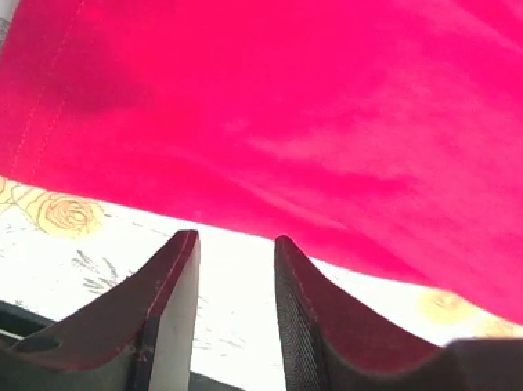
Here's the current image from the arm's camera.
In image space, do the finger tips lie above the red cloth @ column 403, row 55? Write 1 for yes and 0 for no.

0

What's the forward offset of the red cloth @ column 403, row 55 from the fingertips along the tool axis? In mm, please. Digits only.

53

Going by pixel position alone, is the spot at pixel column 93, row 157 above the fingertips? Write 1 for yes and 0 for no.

1

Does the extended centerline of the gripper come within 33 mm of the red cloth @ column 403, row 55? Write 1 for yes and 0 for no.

0

